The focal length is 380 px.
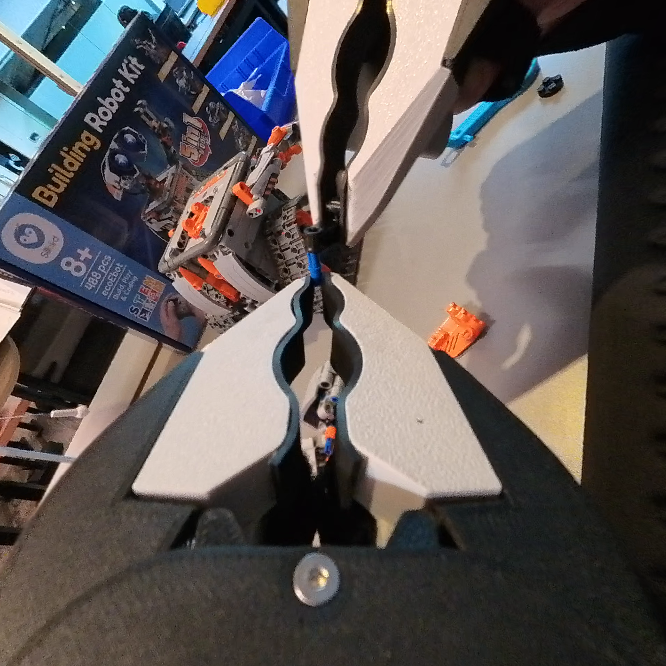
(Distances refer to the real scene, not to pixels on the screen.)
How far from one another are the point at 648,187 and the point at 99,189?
1.440 ft

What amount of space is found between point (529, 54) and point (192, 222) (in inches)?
9.52

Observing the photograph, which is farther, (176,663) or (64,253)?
(64,253)

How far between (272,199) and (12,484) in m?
2.07

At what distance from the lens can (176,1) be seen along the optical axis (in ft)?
12.11

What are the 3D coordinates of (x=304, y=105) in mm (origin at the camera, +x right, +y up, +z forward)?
(-11, 89, 143)

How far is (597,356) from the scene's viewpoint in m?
0.17

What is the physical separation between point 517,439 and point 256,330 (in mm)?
65

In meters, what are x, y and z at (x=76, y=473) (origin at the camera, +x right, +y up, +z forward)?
(-0.045, -0.024, 0.066)

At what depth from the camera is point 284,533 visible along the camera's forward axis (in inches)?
9.32

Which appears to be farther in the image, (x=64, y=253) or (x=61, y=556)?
(x=64, y=253)

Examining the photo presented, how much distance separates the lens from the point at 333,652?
0.04m

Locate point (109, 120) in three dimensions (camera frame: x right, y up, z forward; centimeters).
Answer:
(-23.4, 22.3, 37.7)

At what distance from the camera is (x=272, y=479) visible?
0.230 ft

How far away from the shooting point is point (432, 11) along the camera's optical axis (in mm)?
116

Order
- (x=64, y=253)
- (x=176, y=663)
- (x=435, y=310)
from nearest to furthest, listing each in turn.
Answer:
1. (x=176, y=663)
2. (x=435, y=310)
3. (x=64, y=253)

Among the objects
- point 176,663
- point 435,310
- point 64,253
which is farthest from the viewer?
point 64,253

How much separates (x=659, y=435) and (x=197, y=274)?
296mm

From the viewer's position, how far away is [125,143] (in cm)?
38.8

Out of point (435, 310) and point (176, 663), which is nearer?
point (176, 663)

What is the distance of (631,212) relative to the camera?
0.18m

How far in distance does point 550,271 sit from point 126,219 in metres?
0.40

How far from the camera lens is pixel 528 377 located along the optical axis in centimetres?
20.1
